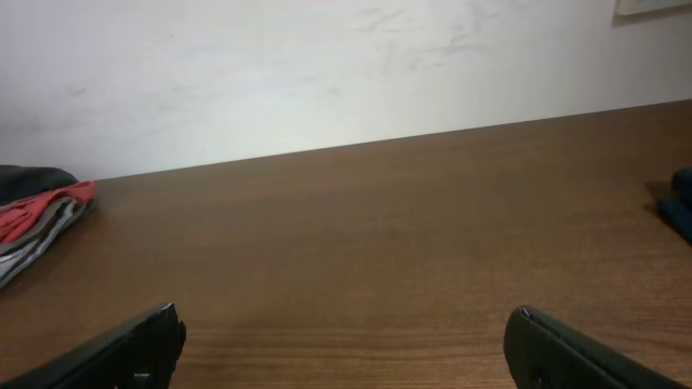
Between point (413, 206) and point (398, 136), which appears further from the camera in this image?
point (398, 136)

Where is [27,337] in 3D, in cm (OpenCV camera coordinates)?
(-32.6, 14.9, 35.9)

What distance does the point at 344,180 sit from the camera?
51.9cm

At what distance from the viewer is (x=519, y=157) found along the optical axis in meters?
0.485

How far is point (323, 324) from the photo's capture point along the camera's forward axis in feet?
1.008

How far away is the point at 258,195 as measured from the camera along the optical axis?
1.741 ft

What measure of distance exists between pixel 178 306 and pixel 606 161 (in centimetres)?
53.1

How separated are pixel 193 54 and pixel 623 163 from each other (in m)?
0.634

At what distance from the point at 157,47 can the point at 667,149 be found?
2.441 ft

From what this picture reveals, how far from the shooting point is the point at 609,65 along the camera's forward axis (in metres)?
0.528

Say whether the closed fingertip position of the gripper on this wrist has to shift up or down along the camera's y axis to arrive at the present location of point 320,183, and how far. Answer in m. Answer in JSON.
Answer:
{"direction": "up", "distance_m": 0.050}

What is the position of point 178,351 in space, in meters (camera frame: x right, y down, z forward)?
(-0.045, 0.043, 0.095)

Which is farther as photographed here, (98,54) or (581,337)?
(98,54)

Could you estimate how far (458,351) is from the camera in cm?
26.3

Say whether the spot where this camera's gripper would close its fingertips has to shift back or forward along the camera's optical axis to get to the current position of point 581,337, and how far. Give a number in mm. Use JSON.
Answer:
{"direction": "back", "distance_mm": 23}

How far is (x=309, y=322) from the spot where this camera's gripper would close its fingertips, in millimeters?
233

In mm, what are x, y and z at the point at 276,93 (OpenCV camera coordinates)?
(-112, -168, 591)

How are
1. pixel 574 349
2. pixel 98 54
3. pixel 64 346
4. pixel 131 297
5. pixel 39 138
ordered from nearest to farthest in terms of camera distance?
pixel 574 349 < pixel 64 346 < pixel 131 297 < pixel 98 54 < pixel 39 138

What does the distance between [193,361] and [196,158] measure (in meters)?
0.450

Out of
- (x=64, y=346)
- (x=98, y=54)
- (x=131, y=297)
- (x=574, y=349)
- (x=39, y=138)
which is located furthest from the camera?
(x=39, y=138)

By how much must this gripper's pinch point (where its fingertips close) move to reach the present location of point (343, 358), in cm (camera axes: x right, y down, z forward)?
(0.1, 9.5, 18.1)

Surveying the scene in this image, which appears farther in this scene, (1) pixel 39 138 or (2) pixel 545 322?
(1) pixel 39 138

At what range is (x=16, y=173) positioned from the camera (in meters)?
0.542

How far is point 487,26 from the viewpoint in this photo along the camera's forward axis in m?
0.514

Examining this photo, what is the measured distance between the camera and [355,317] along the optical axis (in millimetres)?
308

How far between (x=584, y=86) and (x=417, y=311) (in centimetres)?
48.3

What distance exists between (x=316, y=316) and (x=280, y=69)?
40.9 centimetres
